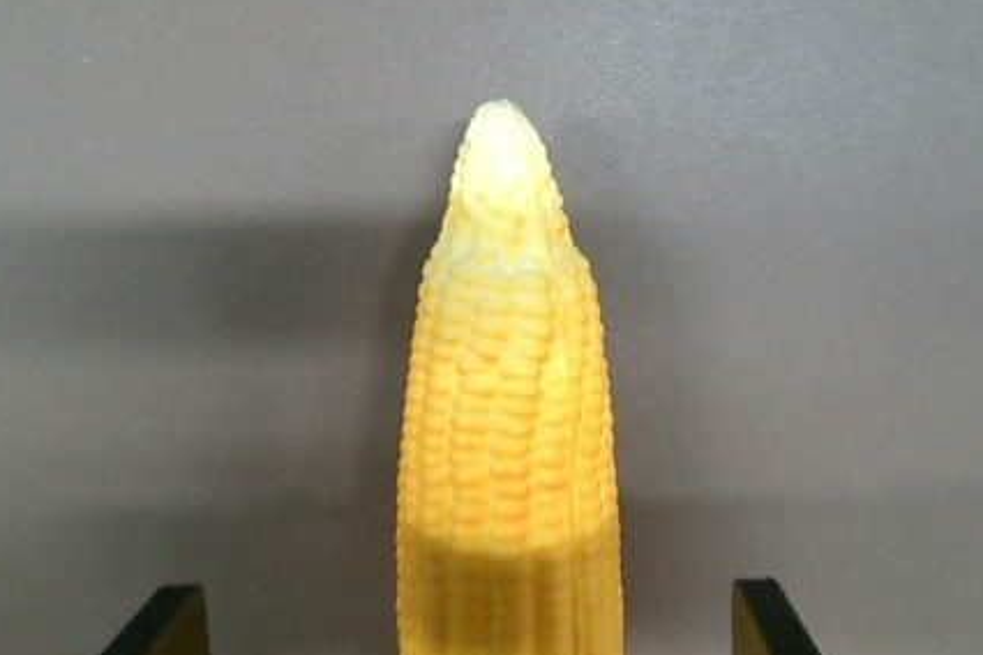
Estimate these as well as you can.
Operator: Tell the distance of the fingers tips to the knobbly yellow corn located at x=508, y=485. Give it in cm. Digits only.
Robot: 2.1
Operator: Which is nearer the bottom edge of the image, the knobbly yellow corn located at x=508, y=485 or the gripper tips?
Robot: the gripper tips
